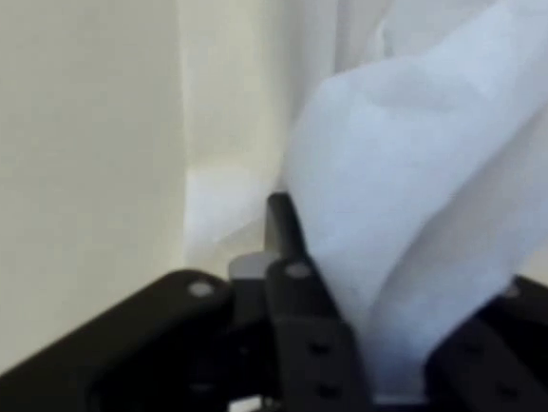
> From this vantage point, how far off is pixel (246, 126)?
~16.7 centimeters
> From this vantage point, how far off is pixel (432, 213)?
~13.0 centimeters
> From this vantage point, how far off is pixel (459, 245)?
~13.1 centimeters
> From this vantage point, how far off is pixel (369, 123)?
~13.8 centimeters
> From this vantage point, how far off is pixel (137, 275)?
~19.0 centimeters
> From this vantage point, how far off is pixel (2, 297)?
~18.7 centimeters
